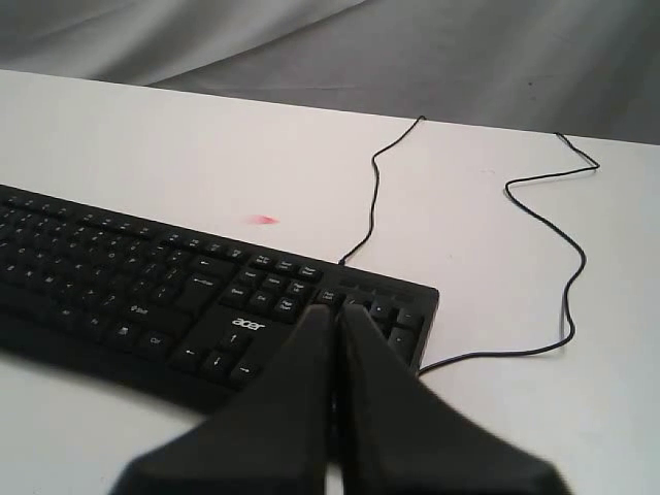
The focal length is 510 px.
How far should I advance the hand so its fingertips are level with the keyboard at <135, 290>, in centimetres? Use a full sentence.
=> The axial distance from the jaws to the keyboard at <135, 290> is 22.3cm.
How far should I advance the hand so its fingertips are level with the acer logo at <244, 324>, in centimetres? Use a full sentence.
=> The axial distance from the jaws to the acer logo at <244, 324> is 19.2cm.
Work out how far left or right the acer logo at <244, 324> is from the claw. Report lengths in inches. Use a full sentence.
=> Lining my fingers up with the acer logo at <244, 324> takes a sideways move of 2.2in left.
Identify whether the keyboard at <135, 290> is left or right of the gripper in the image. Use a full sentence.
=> The keyboard at <135, 290> is positioned to the gripper's left.
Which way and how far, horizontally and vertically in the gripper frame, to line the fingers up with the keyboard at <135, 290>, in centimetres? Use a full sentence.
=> The sideways and vertical offset from the gripper's axis to the keyboard at <135, 290> is 13.5cm left and 9.4cm down.
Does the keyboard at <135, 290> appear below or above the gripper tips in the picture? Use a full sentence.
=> The keyboard at <135, 290> appears above the gripper tips in the picture.
